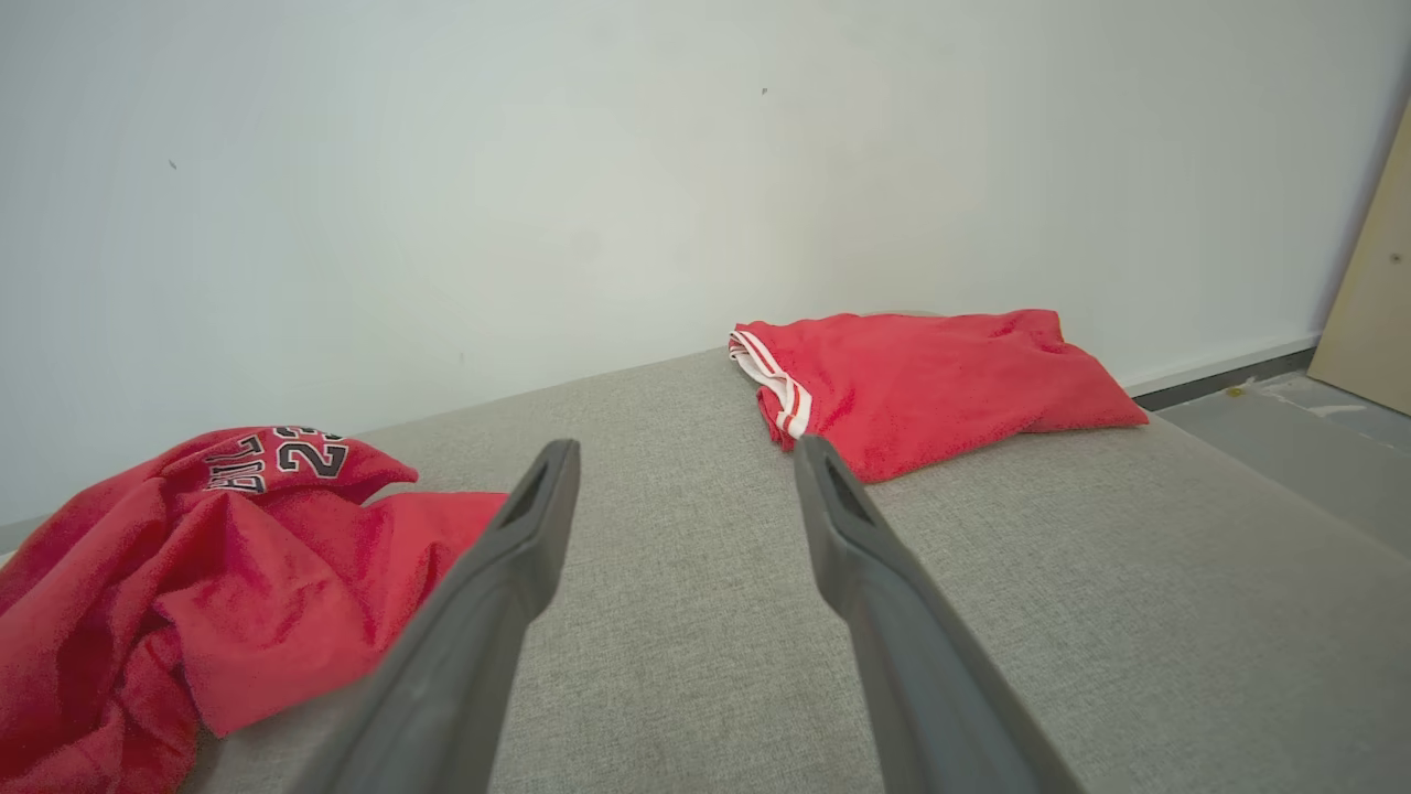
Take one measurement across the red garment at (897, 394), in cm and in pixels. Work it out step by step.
Real size ≈ 20.3 cm
Endpoints: (759, 407), (1109, 375)
Size in pixels = √((1109 - 759)² + (407 - 375)²) = 351 px
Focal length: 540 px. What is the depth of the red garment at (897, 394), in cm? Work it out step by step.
Distance from the camera = focal length × real size / size in pixels = 540 × 20.3 / 351 = 31.2 cm
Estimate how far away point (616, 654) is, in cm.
21.4
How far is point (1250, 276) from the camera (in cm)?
72.3
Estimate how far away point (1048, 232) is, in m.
0.642
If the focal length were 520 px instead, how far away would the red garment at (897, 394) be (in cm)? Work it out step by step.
Distance from the camera = focal length × real size / size in pixels = 520 × 20.3 / 351 = 30.1 cm
